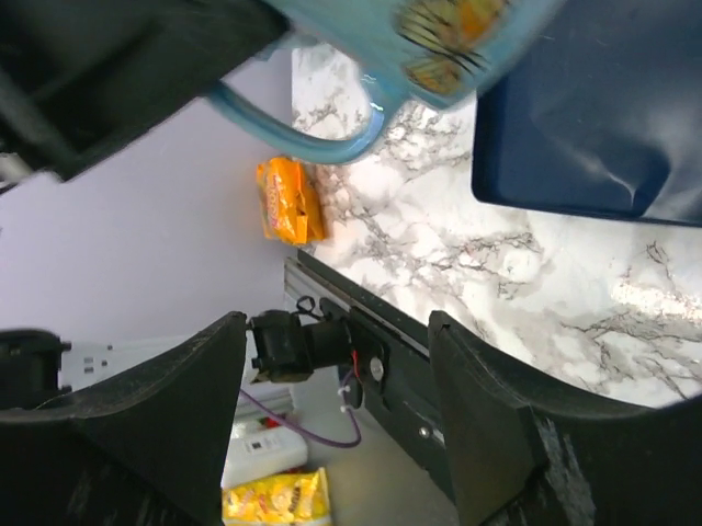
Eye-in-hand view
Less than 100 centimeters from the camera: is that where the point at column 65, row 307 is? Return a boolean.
true
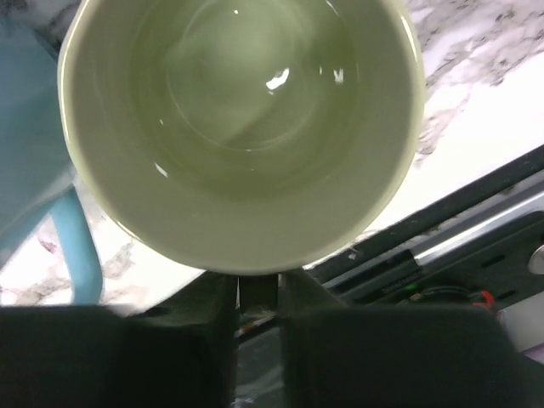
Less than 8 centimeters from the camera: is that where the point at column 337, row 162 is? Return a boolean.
false
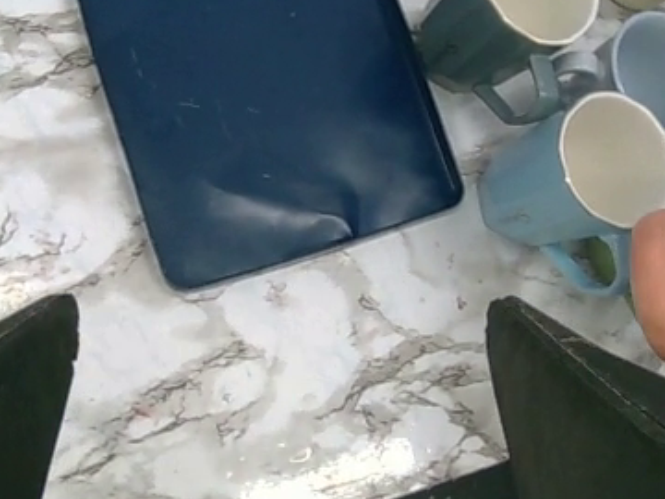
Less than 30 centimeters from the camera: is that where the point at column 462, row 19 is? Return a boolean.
false
